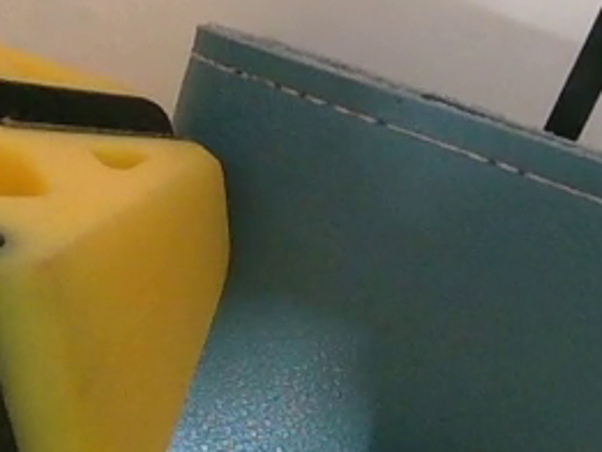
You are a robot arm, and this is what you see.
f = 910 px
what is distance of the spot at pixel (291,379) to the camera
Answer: 10 cm, roughly.
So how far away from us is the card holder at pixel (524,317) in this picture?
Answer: Maybe 9 cm.
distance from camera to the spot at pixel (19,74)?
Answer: The camera is 9 cm from the spot at pixel (19,74).
